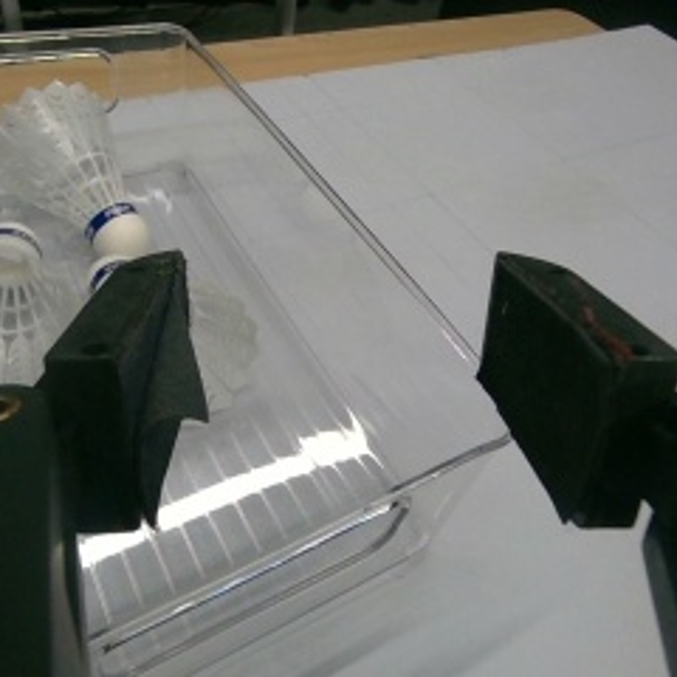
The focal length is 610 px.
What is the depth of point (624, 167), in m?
0.427
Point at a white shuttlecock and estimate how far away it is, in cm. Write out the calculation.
Pixel: (46, 136)
Edges: (18, 194), (117, 161)
Apparent size = sqrt((117 - 18)**2 + (194 - 161)**2) = 104 px
Actual size ~ 5.0 cm
Distance = focal length * actual size / apparent size = 610 * 5.0 / 104 = 29.3 cm
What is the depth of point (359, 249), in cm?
21.7
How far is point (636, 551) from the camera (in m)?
0.233
